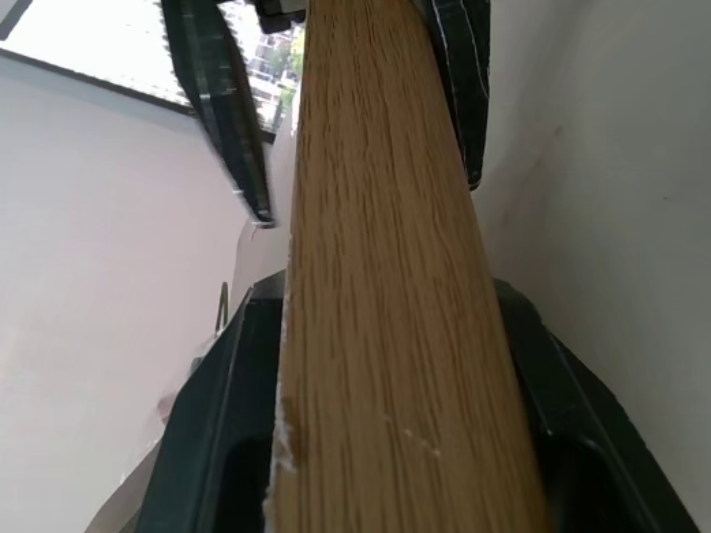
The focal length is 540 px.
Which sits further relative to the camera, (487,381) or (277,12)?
(277,12)

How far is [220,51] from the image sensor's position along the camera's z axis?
0.11m

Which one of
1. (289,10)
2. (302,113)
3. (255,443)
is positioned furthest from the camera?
(289,10)

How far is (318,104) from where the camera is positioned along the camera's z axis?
0.10 m

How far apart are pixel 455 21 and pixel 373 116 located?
0.108ft

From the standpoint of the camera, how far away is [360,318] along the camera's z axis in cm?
6.5

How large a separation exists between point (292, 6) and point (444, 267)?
0.10 metres

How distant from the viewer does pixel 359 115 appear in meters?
0.09

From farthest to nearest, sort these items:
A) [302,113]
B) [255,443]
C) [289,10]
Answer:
[289,10] > [302,113] > [255,443]

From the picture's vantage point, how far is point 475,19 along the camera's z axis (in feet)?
0.36

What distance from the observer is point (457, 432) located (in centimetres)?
5.9

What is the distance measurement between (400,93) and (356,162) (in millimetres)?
24

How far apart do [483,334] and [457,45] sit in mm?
67

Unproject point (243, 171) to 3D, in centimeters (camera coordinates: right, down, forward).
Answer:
(-2.3, -2.0, 11.0)

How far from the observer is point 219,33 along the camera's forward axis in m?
0.11

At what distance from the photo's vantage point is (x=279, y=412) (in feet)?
0.19

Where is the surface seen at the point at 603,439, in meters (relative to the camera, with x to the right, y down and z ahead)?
(0.028, 0.020, 0.062)

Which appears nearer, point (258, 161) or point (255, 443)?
point (255, 443)

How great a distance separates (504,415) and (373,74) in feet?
0.23

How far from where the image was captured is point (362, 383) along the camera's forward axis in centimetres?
6.0

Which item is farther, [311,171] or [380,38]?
[380,38]

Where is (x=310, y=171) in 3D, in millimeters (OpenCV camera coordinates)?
(-7, -14, 81)
